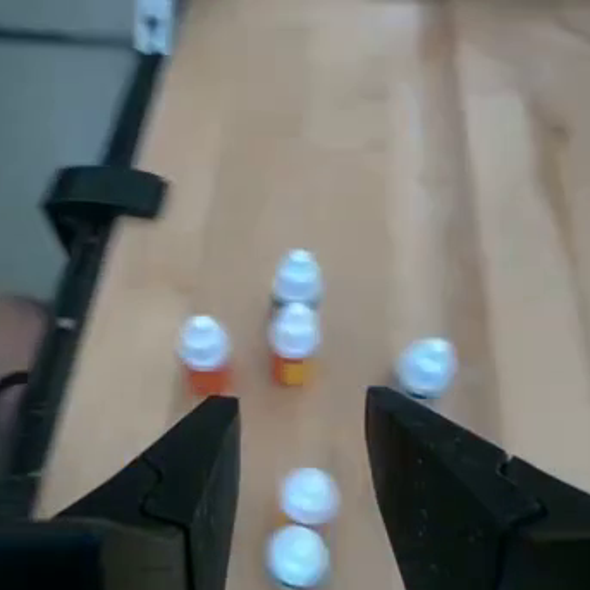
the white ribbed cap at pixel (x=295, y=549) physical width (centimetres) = 1.9
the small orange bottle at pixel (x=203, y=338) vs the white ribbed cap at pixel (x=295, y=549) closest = white ribbed cap
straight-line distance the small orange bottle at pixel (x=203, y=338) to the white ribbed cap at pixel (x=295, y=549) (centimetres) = 7.8
